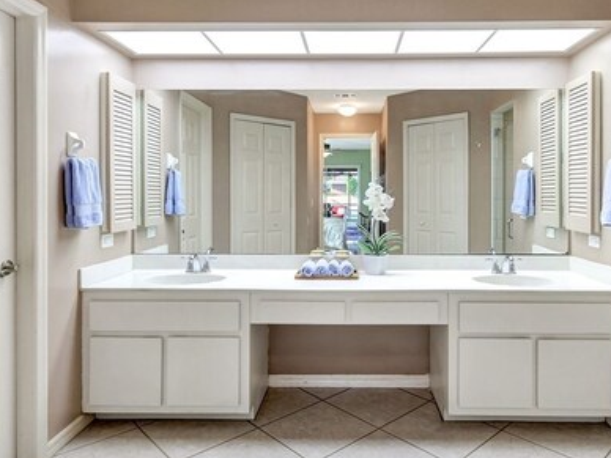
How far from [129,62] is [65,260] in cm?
133

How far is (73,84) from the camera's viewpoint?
7.66 feet

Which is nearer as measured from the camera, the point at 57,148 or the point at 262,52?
the point at 57,148

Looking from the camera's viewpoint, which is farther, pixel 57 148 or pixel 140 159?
pixel 140 159

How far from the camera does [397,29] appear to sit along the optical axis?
7.39ft

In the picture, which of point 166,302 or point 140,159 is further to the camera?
point 140,159

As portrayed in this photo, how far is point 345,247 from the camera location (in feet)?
9.52

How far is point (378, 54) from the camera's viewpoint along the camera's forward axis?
2.70 metres

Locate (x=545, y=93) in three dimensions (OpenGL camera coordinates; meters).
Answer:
(1.51, 0.85, -2.63)

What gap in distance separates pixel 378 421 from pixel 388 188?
4.45 feet

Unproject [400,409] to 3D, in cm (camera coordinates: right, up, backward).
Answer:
(56, -103, -260)

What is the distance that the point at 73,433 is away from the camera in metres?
2.44

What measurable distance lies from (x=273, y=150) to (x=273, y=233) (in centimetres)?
54

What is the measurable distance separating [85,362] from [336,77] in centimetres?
214

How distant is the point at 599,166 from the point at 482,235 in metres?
0.77

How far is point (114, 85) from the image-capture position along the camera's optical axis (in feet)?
8.50

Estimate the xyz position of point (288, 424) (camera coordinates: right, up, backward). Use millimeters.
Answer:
(-74, -1039, -2487)

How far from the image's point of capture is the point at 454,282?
245 centimetres

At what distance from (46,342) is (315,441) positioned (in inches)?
53.3

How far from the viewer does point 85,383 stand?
2.48 m

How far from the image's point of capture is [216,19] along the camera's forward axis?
2262 millimetres
